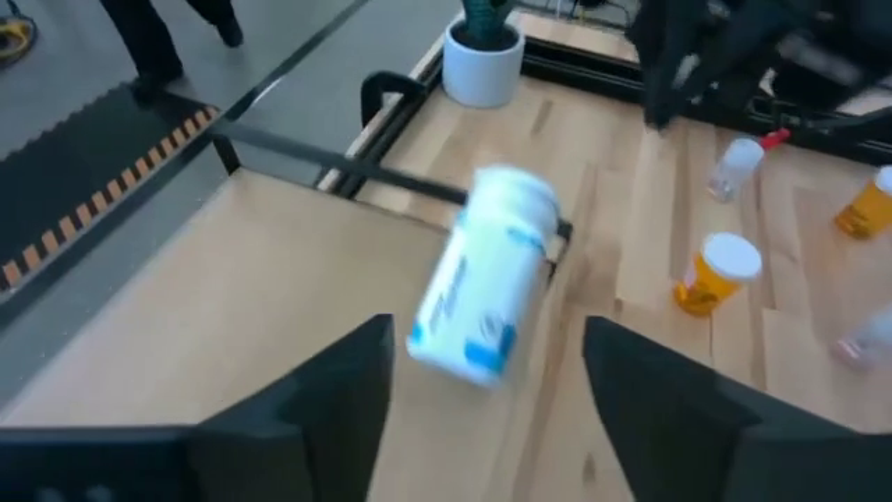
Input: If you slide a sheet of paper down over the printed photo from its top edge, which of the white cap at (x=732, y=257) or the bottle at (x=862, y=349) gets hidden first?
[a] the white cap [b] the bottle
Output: [a] the white cap
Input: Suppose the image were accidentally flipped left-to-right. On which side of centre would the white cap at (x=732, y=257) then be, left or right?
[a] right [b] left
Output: [b] left
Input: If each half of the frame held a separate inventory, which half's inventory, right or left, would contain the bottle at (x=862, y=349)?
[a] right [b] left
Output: [a] right
